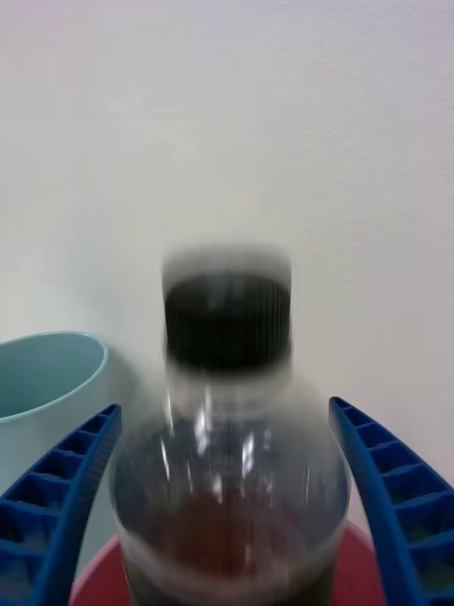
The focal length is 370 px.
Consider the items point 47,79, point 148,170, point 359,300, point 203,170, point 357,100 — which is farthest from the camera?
point 47,79

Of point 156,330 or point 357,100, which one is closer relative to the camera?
point 357,100

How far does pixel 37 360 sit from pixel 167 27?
37.2cm

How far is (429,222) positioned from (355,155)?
0.057 metres

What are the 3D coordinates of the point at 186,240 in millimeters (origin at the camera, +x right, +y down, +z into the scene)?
(-31, -55, 316)

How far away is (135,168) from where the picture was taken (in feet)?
1.066

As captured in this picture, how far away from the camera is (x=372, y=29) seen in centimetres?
19.0

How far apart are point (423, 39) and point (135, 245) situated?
0.265 m

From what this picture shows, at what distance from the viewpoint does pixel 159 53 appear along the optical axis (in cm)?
27.3

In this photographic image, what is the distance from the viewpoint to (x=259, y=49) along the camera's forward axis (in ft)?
0.747

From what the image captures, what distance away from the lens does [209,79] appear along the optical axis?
0.255 metres

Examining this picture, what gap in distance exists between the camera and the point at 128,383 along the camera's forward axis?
451mm

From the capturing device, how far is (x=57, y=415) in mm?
325

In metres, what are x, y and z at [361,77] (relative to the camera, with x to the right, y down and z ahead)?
(0.075, -0.124, 0.199)

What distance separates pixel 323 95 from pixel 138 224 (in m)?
0.197

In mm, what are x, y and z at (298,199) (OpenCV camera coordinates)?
(49, -70, 243)

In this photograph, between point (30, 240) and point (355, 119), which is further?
point (30, 240)

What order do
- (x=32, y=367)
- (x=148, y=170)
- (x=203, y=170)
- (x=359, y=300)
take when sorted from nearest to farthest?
(x=359, y=300)
(x=203, y=170)
(x=148, y=170)
(x=32, y=367)

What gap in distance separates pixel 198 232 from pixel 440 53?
18.9 cm

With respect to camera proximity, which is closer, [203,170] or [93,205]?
[203,170]

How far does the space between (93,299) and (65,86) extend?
22.0cm

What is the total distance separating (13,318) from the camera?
1.984 feet

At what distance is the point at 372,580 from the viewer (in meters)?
0.187
